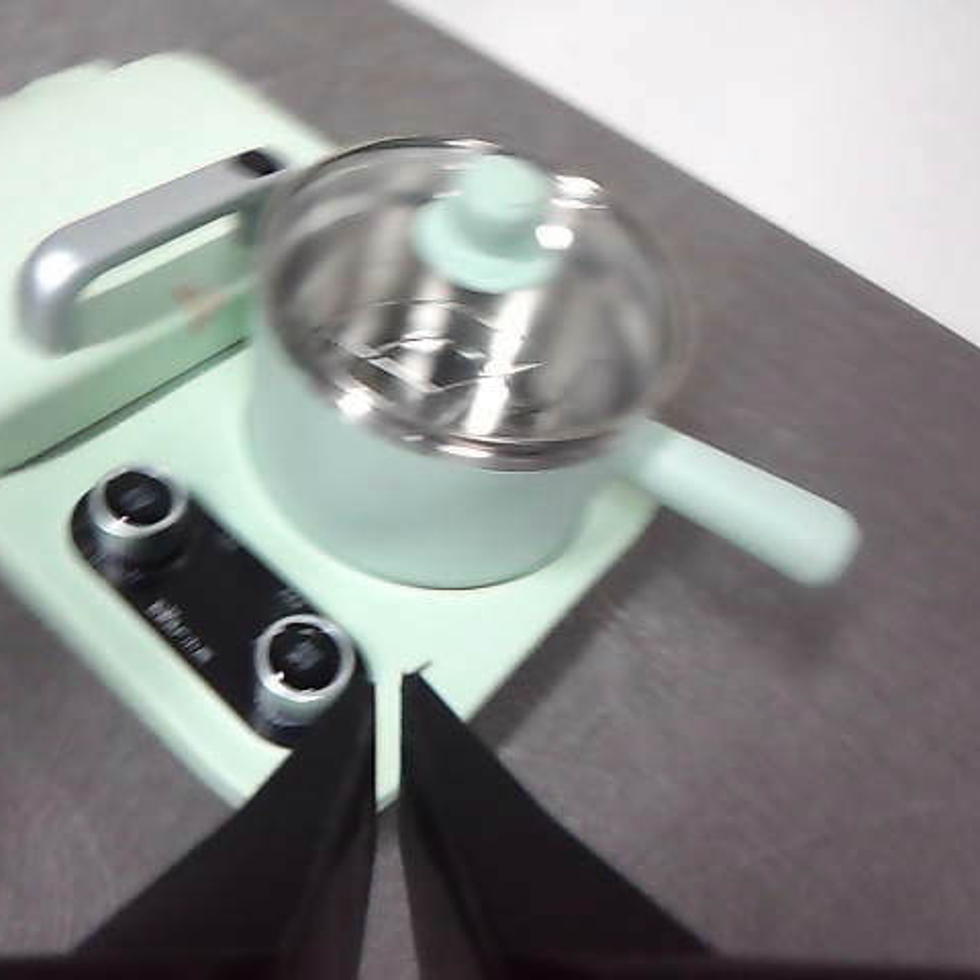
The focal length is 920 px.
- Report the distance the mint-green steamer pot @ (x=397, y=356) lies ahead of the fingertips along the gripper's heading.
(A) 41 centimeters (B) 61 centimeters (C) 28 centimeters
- C
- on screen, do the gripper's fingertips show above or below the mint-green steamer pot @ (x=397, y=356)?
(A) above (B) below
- B
